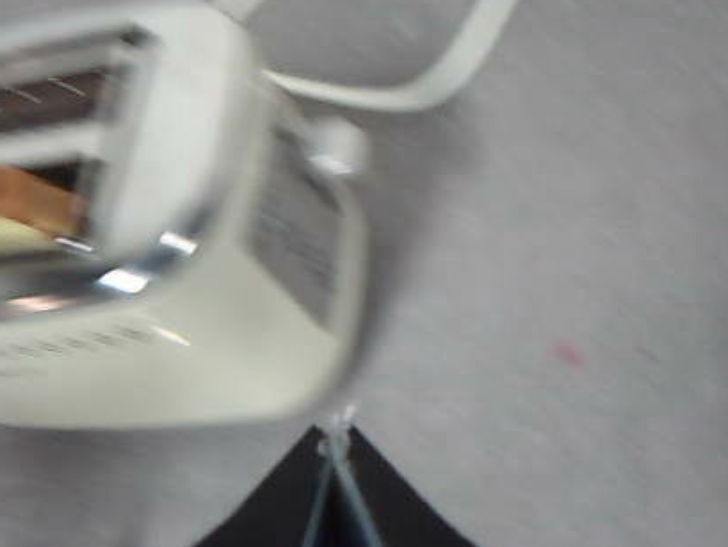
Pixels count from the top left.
- Exercise: find the lateral displacement from the fingertips to the toaster.
- 5.5 centimetres left
- How far does the toaster lie from the point of view of this shot?
- 30.5 centimetres
